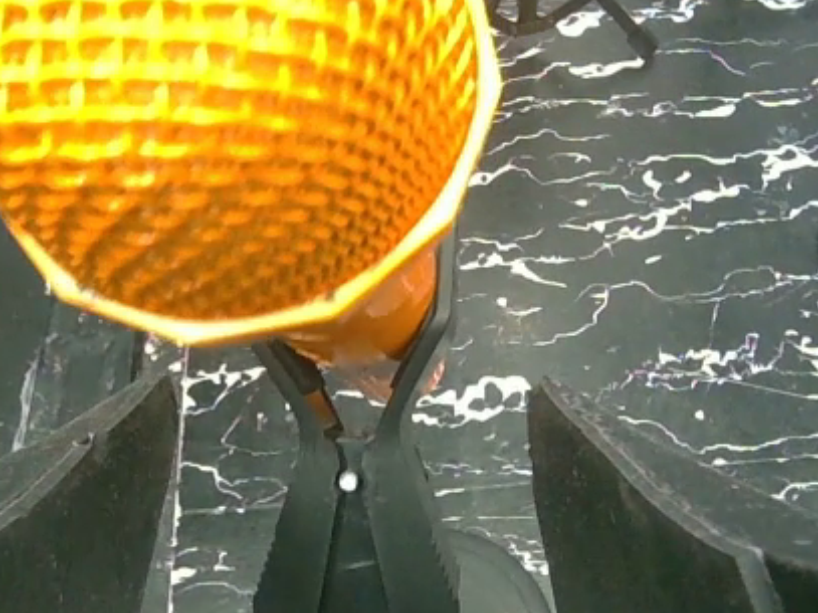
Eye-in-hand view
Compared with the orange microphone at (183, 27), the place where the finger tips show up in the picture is lower.
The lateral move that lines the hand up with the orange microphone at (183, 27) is 0.4 in left.
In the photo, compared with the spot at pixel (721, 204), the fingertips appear lower.
